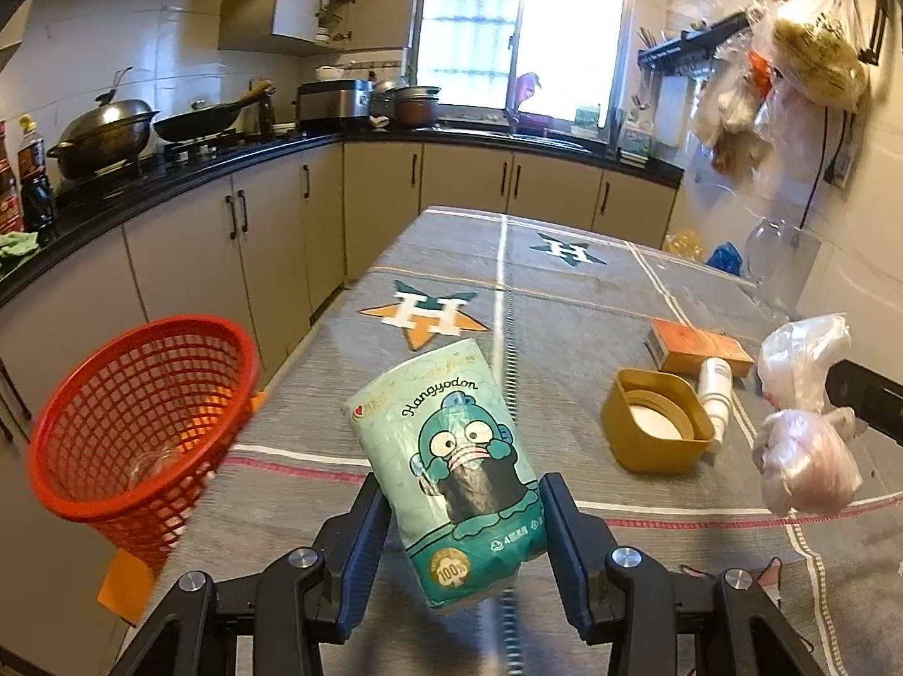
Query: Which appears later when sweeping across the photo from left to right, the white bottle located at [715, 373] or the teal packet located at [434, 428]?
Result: the white bottle
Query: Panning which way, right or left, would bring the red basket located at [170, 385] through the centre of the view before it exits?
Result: left
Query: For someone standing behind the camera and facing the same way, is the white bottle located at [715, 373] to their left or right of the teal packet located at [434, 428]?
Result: right
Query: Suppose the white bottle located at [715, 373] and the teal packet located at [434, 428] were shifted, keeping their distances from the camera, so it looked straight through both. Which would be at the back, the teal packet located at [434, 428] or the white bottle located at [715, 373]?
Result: the white bottle
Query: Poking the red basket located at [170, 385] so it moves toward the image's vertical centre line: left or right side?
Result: left
